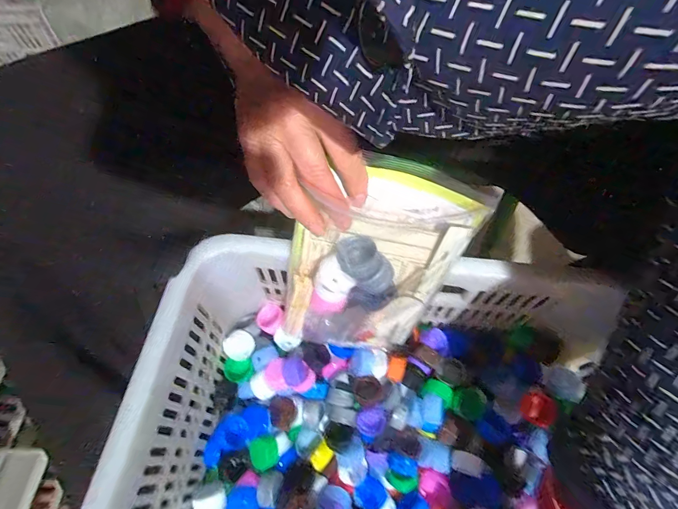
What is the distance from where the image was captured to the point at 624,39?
0.109m

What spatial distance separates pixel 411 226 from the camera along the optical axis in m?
0.297

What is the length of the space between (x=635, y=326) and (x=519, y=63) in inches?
6.72

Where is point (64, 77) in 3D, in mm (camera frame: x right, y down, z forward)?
(-187, -121, 245)

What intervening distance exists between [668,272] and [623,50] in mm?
133

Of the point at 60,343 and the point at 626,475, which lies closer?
the point at 626,475

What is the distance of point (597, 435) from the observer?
0.229 meters

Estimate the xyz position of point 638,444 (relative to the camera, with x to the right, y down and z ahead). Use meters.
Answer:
(0.172, 0.109, 0.206)

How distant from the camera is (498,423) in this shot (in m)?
0.397

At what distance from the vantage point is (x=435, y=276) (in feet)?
1.027

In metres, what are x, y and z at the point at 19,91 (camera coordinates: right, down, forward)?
(-0.203, -0.103, 0.228)

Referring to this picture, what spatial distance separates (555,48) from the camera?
0.120 m

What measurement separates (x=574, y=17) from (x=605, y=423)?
23.0 centimetres

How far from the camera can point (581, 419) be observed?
9.55 inches

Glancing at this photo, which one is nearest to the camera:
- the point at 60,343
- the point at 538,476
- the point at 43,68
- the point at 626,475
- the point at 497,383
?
the point at 626,475

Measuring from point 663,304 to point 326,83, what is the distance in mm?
209

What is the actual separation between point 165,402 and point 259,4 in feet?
0.938

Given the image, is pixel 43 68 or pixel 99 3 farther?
pixel 99 3

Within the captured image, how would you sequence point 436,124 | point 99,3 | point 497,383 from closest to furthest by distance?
point 436,124
point 497,383
point 99,3

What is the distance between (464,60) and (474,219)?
0.144m

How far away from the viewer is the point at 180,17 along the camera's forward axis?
0.915 ft

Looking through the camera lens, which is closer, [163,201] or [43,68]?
[43,68]

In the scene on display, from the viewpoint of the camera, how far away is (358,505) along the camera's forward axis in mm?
405
